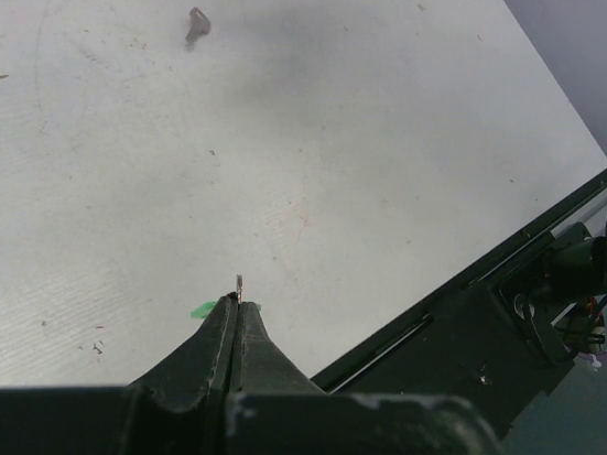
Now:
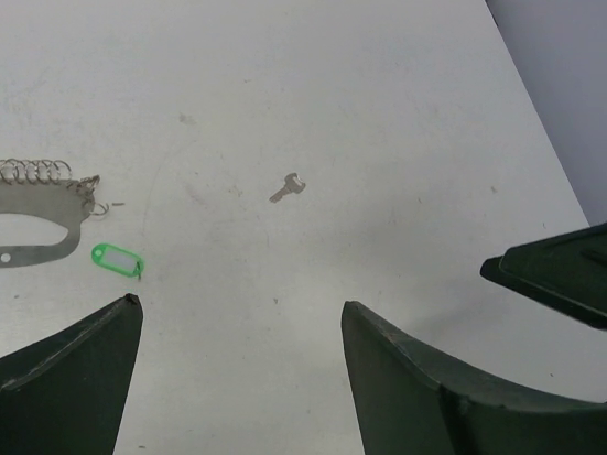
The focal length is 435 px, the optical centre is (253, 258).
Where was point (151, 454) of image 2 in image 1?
[112, 332]
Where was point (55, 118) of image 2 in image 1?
out of view
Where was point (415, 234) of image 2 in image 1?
[349, 62]
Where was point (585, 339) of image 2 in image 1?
[539, 142]
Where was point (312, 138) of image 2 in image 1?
out of view
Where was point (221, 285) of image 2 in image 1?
[147, 146]
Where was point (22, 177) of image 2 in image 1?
out of view
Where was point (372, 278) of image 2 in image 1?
[313, 113]
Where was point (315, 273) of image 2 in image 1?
[249, 117]
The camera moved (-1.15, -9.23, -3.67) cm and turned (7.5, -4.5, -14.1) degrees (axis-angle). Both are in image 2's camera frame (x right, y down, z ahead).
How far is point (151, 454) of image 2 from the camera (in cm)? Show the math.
In image 1: (112, 332)
Lens distortion: small
Corrected for the turn = (112, 332) rotated by (-7.5, 4.5, 14.1) degrees = (125, 356)
Disparity in y = 356 - 454 = -98 px
Pixels from centre = 356 - 258 = 98 px
Depth = (focal length * move down - pixels from centre * move ahead) / disparity = (435 * (-9.23) - 98 * (-3.67)) / (-98) = (-4015.05 - (-359.66)) / (-98) = -3655.39 / (-98) = 37.3 cm
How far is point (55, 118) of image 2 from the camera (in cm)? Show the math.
In image 1: out of view, so can't triangulate
Estimated depth: about 43.1 cm
